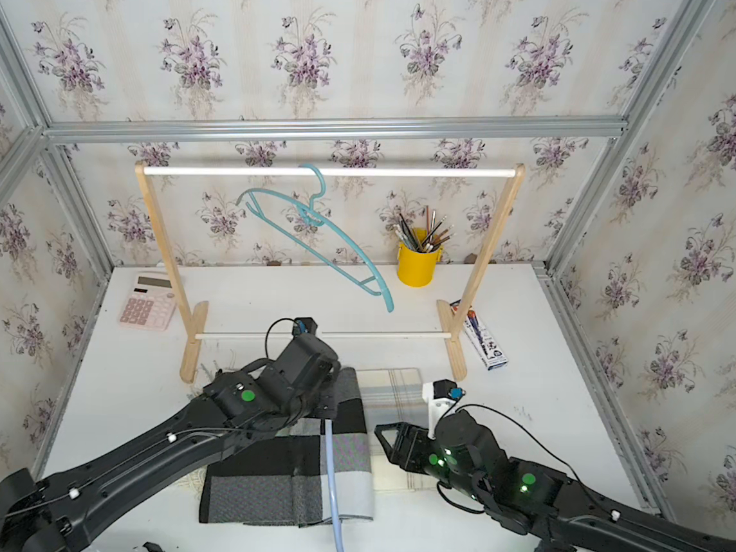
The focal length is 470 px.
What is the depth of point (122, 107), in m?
0.955
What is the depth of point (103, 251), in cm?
120.9
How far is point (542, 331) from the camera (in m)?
1.106
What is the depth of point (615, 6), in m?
0.825
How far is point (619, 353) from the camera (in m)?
1.037
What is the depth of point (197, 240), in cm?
121.2
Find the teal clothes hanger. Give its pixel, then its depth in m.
(363, 285), 0.821 m
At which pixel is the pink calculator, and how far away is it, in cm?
(148, 302), 112.9 cm
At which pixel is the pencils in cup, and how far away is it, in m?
(435, 234), 1.141 m
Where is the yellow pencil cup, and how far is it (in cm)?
(416, 269), 116.7 cm
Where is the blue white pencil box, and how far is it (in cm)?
(492, 355), 104.5 cm
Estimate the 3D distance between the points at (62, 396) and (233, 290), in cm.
46.4
